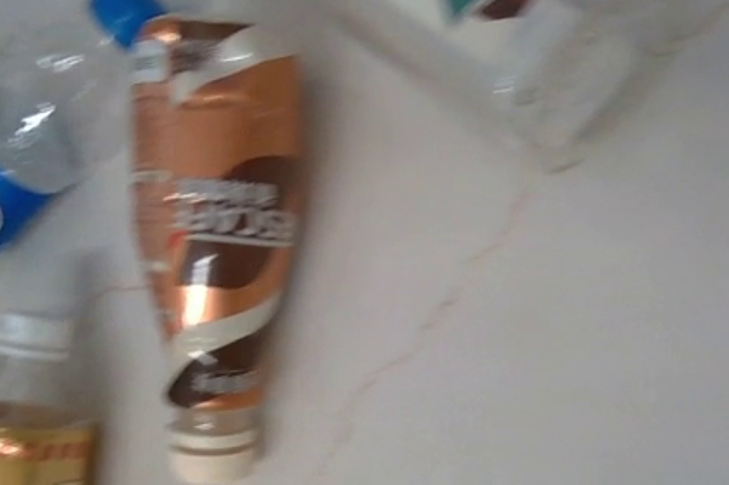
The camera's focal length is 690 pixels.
If the brown bottle near x=9, y=445 is your reference, is the red-and-tan bottle near x=218, y=84 up or down in this image? Format: JSON Answer: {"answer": "up"}
Looking at the gripper camera image, is the red-and-tan bottle near x=218, y=84 wider than 31 mm? Format: JSON Answer: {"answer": true}
quick one: does the red-and-tan bottle near x=218, y=84 move right or left to get to the brown bottle near x=9, y=445? Format: JSON Answer: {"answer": "left"}
